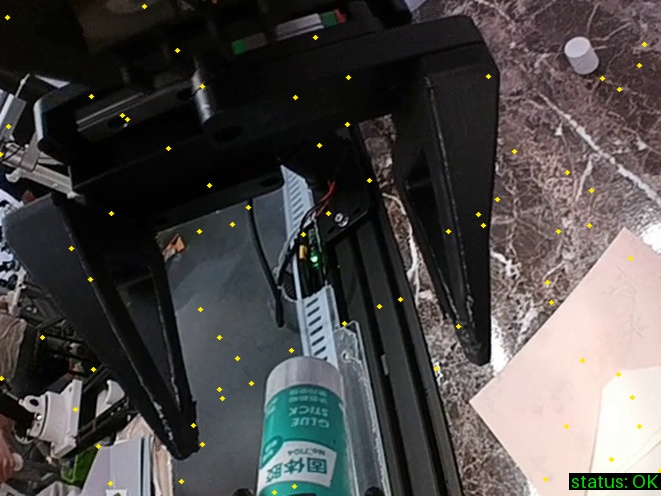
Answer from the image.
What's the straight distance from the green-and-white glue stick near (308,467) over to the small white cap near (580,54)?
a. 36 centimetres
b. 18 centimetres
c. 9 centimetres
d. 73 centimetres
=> a
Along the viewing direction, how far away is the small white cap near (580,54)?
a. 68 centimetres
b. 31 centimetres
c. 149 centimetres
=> b
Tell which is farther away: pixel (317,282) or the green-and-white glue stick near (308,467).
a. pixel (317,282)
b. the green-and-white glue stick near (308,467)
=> a
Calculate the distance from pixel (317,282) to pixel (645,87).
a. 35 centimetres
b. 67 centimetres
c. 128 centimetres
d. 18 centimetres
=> a
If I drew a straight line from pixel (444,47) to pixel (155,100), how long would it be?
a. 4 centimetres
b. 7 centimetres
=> b
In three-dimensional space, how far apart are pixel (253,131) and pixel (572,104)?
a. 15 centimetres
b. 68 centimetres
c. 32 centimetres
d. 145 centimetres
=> c
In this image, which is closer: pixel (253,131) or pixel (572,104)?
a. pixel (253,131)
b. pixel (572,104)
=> a
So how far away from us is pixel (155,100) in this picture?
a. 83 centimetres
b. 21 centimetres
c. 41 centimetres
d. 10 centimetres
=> d
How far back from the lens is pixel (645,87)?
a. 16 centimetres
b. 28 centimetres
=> b
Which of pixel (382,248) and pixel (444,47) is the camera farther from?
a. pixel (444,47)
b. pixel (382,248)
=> b
